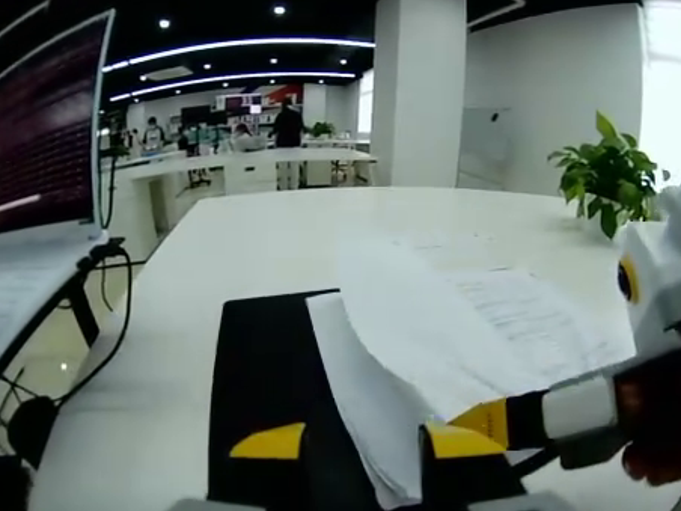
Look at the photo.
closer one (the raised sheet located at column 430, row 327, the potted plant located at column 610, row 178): the raised sheet
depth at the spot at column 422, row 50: 2.42 metres
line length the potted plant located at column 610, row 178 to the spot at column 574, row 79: 2.29 metres
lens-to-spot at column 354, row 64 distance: 6.10 metres
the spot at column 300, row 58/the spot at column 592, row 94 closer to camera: the spot at column 592, row 94
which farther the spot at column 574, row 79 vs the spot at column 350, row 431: the spot at column 574, row 79
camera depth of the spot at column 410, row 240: 0.62 metres
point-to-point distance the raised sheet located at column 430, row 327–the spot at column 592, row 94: 2.86 metres
